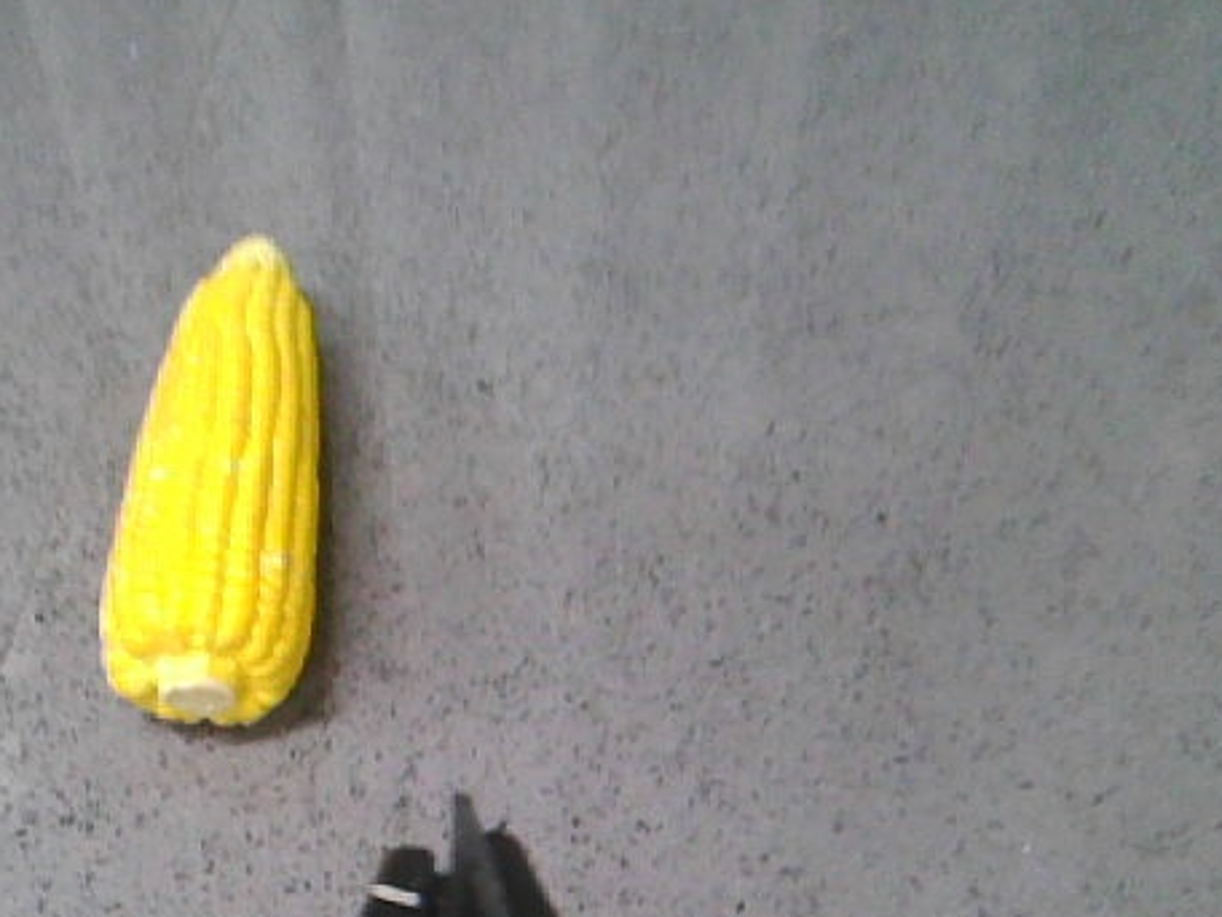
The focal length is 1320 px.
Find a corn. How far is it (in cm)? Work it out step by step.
Position in the image: (213, 559)
Edge pixels: (133, 466), (316, 492)
Apparent size = sqrt((316 - 133)^2 + (492 - 466)^2) = 185 px
Actual size ≈ 4.7 cm
Distance = focal length * actual size / apparent size = 1320 * 4.7 / 185 = 33.5 cm
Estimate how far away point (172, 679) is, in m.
0.31
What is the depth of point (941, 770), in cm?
31.8
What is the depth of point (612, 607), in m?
0.36
